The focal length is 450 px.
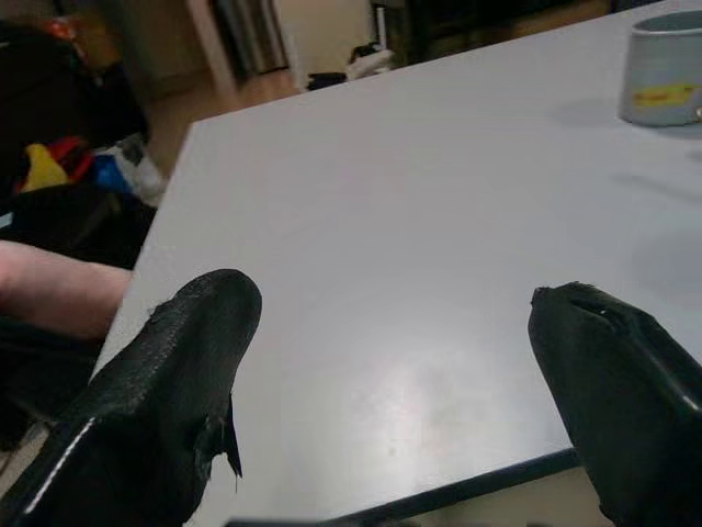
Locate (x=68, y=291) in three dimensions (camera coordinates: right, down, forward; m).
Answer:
(-0.399, 0.038, 0.622)

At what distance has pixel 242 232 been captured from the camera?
0.395 metres

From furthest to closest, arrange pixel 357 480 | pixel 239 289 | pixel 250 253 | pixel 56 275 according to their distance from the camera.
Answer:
1. pixel 56 275
2. pixel 250 253
3. pixel 357 480
4. pixel 239 289

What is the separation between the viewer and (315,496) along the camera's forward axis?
0.634 ft

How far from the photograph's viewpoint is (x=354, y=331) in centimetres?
26.9

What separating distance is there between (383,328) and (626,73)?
33.2 centimetres

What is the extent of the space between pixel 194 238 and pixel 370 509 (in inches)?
11.62

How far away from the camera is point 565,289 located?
9.4 centimetres

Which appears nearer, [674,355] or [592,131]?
[674,355]

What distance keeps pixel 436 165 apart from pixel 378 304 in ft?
0.635

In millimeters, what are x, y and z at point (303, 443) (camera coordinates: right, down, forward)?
(-25, 86, 216)

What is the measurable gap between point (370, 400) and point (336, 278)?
107 millimetres

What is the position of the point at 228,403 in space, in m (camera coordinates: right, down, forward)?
(-0.026, 0.029, 0.092)

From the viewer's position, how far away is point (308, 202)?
0.413 meters

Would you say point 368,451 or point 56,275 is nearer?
point 368,451

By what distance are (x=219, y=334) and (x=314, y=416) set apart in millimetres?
160

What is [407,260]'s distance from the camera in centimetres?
31.4

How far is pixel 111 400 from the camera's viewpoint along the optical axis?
5.9cm

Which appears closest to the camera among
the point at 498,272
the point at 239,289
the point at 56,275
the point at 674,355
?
the point at 674,355

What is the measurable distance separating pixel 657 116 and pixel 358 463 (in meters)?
0.387

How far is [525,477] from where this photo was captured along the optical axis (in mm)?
190

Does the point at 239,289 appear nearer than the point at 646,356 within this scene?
No

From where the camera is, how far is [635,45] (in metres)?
0.375
